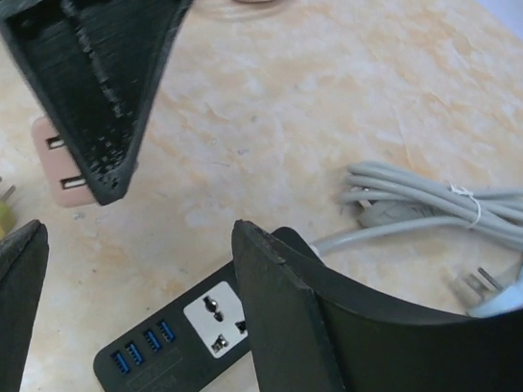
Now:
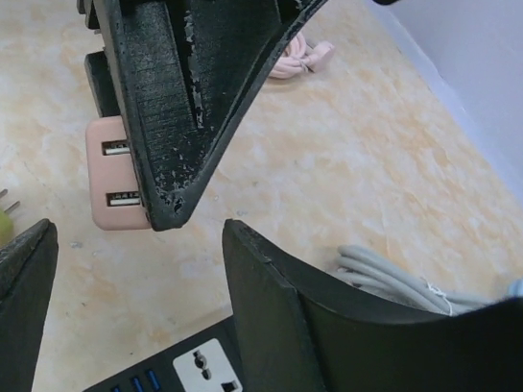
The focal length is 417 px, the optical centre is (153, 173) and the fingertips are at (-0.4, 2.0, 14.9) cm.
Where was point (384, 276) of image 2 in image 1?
[401, 187]
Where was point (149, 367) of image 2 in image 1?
[161, 319]
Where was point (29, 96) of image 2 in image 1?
[9, 81]
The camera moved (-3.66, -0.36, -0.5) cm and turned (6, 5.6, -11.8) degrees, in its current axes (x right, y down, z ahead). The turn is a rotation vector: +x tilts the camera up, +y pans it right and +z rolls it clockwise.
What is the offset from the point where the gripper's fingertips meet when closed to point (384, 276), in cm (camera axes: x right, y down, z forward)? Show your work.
Match in image 1: (401, 187)
Lens distortion: small
With the camera's turn undone = (401, 187) rotated by (-6, -5.6, 11.8) degrees = (340, 274)
Disparity in x = 340 - 384 = -44 px
Pixels from centre = 340 - 153 = 187 px
Depth = (focal length · move right - pixels from centre · move ahead) / disparity = (417 · (-3.66) - 187 · (-0.5)) / (-44) = (-1526.22 - (-93.5)) / (-44) = -1432.72 / (-44) = 32.6 cm
Right of the camera ≈ 18.2 cm
Down from the camera ≈ 8.1 cm
Offset = (right, down, depth) - fingertips = (18.2, 8.1, 32.6) - (-0.4, 2.0, 14.9) = (18.6, 6.1, 17.7) cm
Is that point where the fingertips would close? no
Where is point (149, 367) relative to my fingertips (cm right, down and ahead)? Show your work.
Match in image 1: (161, 319)
Lens distortion: small
With the camera's turn undone = (161, 319) rotated by (-6, -5.6, 11.8) degrees = (84, 365)
Disparity in x = 84 - 149 = -65 px
Pixels from centre = 84 - 153 = -69 px
Depth = (focal length · move right - pixels from centre · move ahead) / disparity = (417 · (-3.66) - (-69) · (-0.5)) / (-65) = (-1526.22 - 34.5) / (-65) = -1560.72 / (-65) = 24.0 cm
Right of the camera = (x - centre x) · depth / focal length = (149 - 153) · 24.0 / 417 = -0.2 cm
Down from the camera = (y - centre y) · depth / focal length = (367 - 173) · 24.0 / 417 = 11.2 cm
Offset = (right, down, depth) - fingertips = (-0.2, 11.2, 24.0) - (-0.4, 2.0, 14.9) = (0.2, 9.2, 9.1) cm
Is that point where the fingertips would close? no
